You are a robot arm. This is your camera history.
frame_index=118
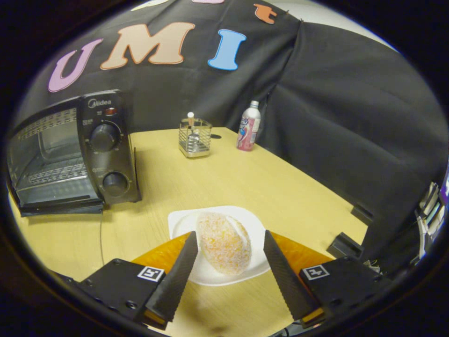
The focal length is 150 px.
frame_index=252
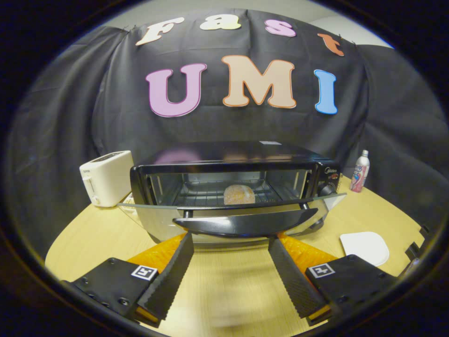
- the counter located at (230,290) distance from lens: 6.4 inches.
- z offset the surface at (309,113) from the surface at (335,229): 14.1 inches.
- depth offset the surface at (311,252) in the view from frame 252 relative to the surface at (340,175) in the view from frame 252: -4.7 inches.
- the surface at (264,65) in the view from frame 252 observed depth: 21.5 inches.
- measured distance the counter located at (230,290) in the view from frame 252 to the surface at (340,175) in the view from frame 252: 11.0 inches.
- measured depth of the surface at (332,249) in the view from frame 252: 8.6 inches.
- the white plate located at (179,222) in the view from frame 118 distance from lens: 8.0 inches.
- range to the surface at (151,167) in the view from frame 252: 7.1 inches.
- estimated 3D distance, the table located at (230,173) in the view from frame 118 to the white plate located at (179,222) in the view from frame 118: 8.3 inches.
